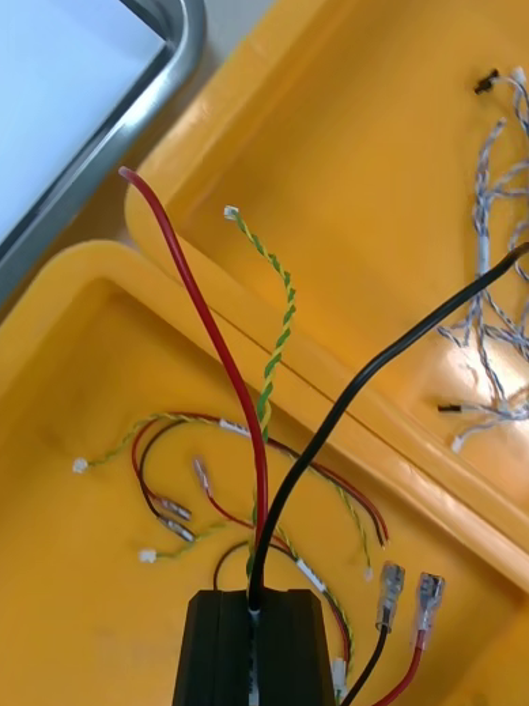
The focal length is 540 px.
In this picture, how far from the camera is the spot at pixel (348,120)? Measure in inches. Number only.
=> 11.0
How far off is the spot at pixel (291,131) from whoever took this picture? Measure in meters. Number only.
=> 0.277
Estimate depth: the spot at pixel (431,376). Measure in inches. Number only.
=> 11.9
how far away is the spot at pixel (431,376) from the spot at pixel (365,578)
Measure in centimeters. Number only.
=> 12.2
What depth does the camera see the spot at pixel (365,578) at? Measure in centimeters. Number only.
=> 30.9
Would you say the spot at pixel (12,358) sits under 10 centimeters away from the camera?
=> no
